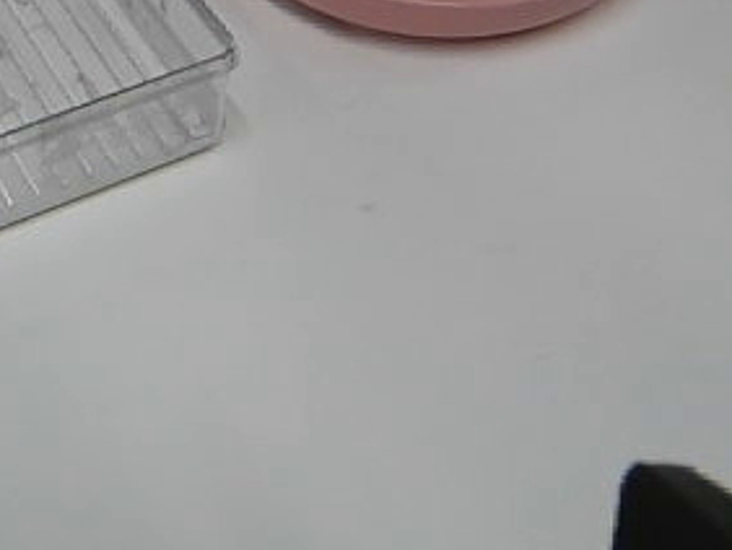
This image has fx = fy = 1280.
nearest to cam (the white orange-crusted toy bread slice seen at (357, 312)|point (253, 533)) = no white orange-crusted toy bread slice in this image
tray (x, y) = (6, 22)
depth of point (382, 416) = 425 millimeters
measured depth of point (35, 258) = 456 millimeters
